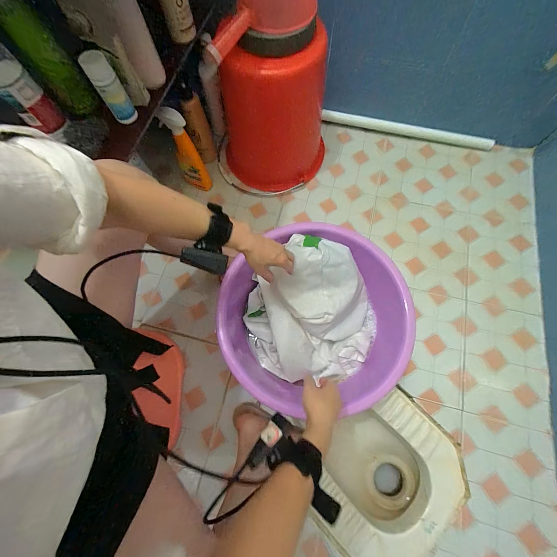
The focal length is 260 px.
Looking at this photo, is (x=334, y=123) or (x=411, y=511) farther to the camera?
(x=334, y=123)

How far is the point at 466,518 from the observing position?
600 mm

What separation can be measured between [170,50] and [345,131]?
2.042ft

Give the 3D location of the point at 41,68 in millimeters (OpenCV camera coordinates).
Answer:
(-452, -402, 489)

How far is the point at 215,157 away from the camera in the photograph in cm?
95.2

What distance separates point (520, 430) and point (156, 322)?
3.332 ft

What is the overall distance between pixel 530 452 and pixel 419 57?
3.622ft

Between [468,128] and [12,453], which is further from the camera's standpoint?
[468,128]

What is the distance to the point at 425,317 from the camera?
2.470ft

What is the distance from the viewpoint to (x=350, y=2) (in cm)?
62.8

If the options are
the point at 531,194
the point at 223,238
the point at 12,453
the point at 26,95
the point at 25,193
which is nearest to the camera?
the point at 12,453

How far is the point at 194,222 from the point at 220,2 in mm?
666

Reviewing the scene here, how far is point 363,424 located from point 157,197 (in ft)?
2.734

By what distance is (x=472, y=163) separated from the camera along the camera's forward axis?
92.0 centimetres

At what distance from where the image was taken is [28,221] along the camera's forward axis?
0.751 ft

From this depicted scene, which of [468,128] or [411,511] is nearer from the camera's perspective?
[411,511]

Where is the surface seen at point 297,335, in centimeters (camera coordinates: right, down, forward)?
(4.9, 14.5, 64.7)

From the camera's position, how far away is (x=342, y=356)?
63.6cm

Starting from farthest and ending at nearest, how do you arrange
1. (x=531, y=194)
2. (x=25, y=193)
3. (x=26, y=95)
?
(x=531, y=194) → (x=26, y=95) → (x=25, y=193)

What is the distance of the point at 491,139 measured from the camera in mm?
931

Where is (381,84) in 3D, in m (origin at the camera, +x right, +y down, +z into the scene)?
(0.346, -0.651, 0.859)

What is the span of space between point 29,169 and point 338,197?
0.810 meters

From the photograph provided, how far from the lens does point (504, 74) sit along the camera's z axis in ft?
2.497
